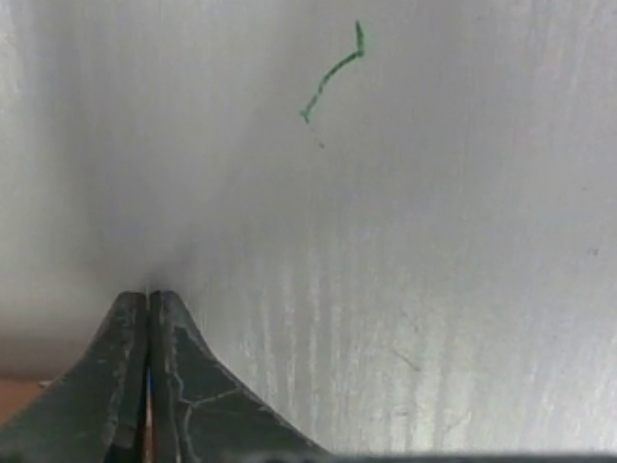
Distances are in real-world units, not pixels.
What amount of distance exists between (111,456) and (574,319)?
0.094 meters

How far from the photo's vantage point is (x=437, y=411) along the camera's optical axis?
15.9 cm

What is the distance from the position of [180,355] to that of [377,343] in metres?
0.052

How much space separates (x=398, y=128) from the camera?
125 millimetres

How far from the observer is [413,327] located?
0.485ft

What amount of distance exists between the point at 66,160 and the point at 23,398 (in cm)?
5.3

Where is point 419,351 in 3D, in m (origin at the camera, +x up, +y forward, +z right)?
(-0.021, 0.151, 0.019)

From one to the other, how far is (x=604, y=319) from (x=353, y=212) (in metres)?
0.045

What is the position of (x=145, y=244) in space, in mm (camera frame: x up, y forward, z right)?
(-2, 141, -29)

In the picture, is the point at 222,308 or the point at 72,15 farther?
the point at 222,308

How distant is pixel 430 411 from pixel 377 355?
17mm

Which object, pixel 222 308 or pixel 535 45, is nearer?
pixel 535 45

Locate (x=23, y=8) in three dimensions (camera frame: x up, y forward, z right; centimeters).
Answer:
(3.4, 11.6, -4.3)

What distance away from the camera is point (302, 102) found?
0.123 m

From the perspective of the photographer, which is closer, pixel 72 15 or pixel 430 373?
pixel 72 15

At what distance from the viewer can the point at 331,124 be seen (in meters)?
0.125

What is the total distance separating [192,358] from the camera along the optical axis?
0.105m

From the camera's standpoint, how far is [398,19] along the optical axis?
0.115 metres

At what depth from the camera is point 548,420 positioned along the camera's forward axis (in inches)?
6.26

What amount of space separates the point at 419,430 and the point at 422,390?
11mm

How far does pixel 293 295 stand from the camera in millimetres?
145
